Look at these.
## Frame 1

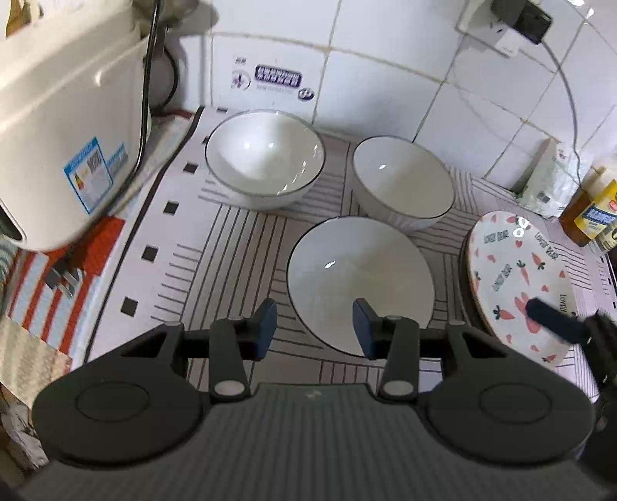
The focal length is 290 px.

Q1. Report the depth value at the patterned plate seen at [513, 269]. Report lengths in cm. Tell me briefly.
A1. 28.6 cm from the camera.

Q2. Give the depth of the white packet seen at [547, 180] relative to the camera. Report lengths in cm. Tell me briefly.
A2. Looks like 33.6 cm.

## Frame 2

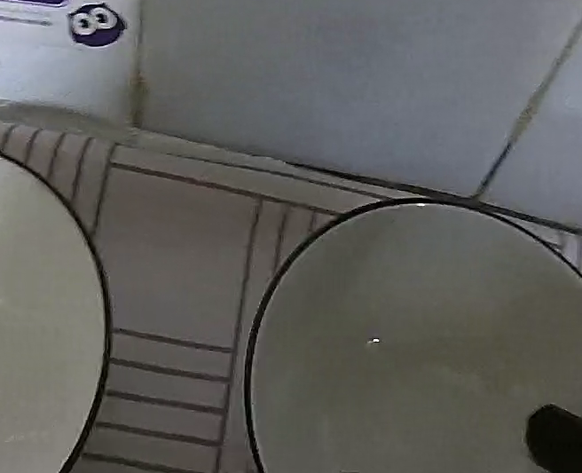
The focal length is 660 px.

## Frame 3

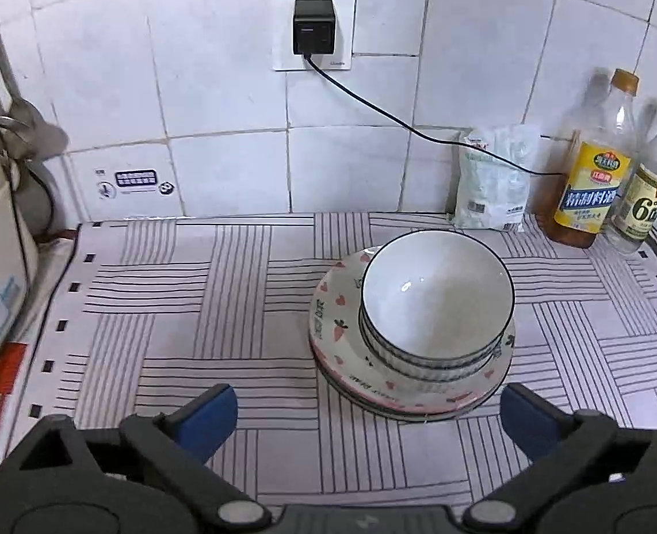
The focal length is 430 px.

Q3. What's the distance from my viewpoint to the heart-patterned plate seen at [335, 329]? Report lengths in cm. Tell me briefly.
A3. Roughly 41.2 cm from the viewpoint.

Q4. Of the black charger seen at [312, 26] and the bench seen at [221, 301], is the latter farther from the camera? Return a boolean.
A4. True

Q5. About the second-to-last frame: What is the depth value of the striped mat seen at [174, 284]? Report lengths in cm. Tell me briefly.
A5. Estimated at 22.4 cm.

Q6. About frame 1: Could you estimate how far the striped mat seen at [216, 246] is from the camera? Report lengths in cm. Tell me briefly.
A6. 26.9 cm, roughly.

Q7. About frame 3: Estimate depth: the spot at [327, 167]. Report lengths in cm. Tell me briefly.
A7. Around 54.0 cm.

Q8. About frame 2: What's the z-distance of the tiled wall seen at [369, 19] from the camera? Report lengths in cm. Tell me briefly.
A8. Around 22.1 cm.

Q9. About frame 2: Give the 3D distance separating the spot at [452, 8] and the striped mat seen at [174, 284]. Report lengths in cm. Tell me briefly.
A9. My estimate is 13.6 cm.

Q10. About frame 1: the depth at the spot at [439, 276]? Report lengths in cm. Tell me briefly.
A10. Around 29.2 cm.

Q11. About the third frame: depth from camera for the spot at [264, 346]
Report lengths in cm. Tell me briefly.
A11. The camera is 43.1 cm from the spot at [264, 346].

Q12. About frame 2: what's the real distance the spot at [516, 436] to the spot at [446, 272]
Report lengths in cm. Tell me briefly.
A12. I get 5.1 cm.

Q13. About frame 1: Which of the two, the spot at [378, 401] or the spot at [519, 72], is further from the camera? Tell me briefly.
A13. Probably the spot at [519, 72].

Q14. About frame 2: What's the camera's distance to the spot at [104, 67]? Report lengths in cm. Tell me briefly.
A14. About 24.3 cm.

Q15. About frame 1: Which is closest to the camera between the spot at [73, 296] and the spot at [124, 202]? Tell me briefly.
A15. the spot at [73, 296]

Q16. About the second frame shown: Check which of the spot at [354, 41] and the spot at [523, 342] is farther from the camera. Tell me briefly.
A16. The farther one is the spot at [354, 41].

